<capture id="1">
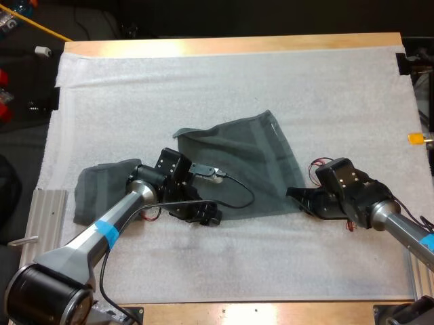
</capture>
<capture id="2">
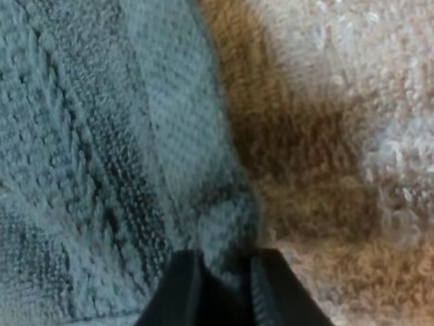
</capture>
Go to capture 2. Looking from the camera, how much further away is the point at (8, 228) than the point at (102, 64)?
0.026 meters
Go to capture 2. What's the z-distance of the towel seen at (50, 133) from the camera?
0.142 meters
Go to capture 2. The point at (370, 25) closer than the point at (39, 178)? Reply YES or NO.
YES
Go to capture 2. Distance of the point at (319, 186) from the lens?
0.139 meters
